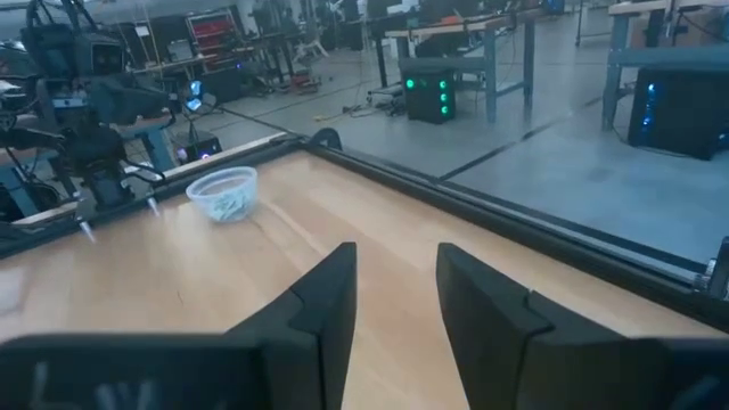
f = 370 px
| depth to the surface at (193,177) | 73.8 centimeters |
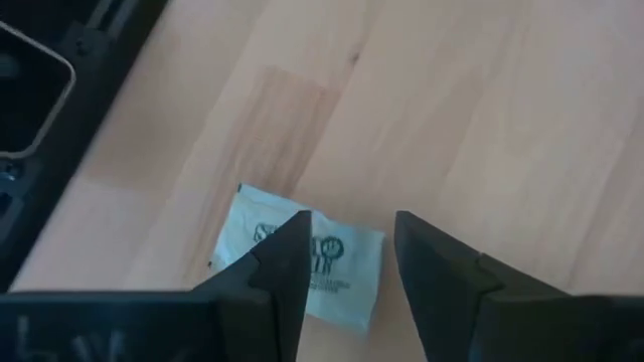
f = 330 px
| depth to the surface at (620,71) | 11.0 centimeters |
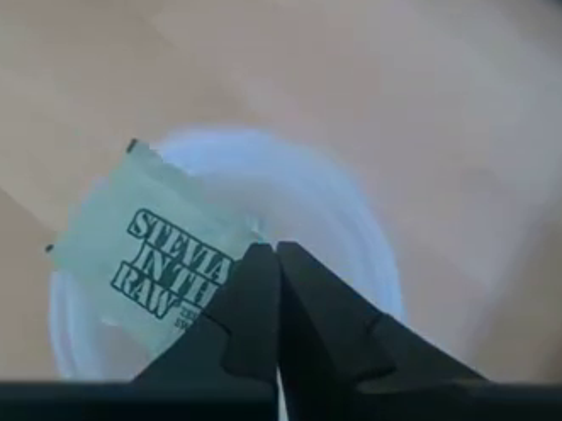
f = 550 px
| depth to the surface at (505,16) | 28.5 centimeters |
